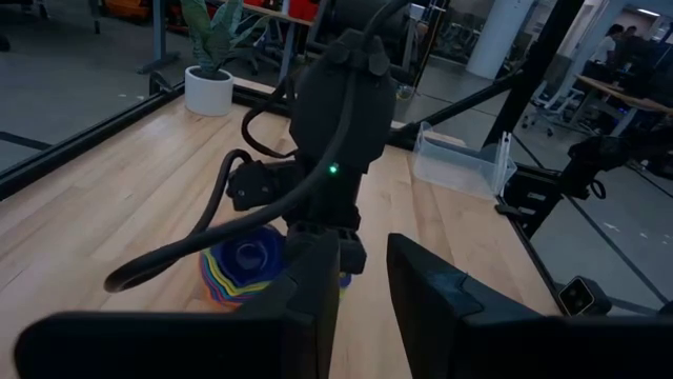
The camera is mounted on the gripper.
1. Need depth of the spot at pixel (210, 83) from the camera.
The depth is 26.3 in.
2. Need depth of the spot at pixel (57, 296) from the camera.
The depth is 12.3 in.
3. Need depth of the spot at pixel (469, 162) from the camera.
The depth is 28.3 in.
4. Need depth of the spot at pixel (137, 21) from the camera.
The depth is 154.7 in.
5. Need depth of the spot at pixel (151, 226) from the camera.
The depth is 16.2 in.
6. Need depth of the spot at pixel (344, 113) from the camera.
The depth is 8.0 in.
